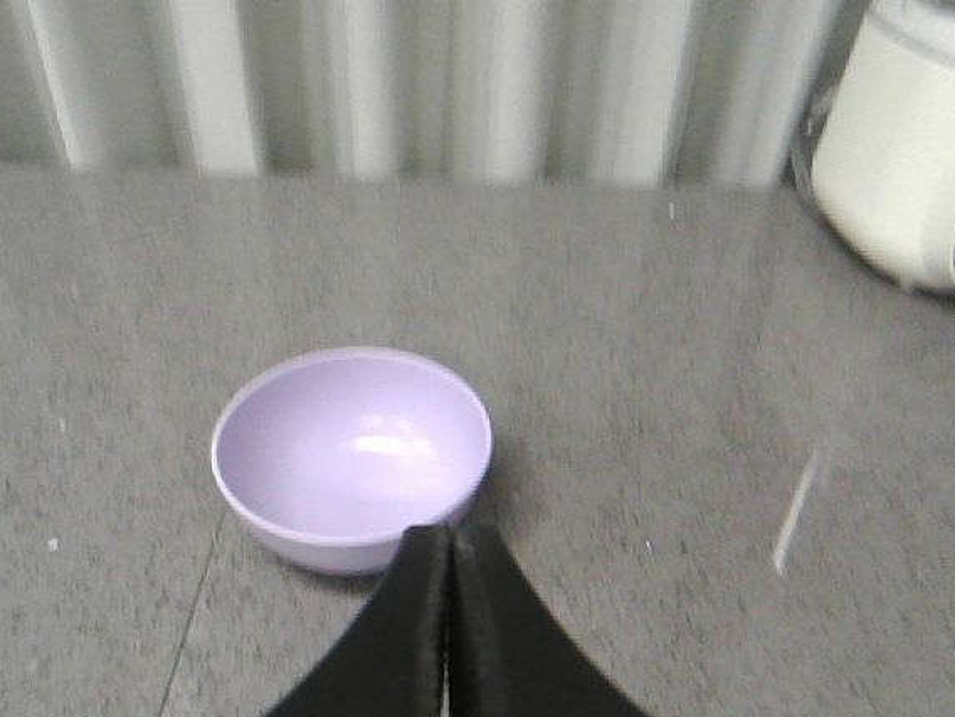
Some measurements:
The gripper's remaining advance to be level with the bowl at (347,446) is 30 cm.
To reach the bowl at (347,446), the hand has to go left.
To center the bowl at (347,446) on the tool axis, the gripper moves 5 cm to the left and 12 cm down.
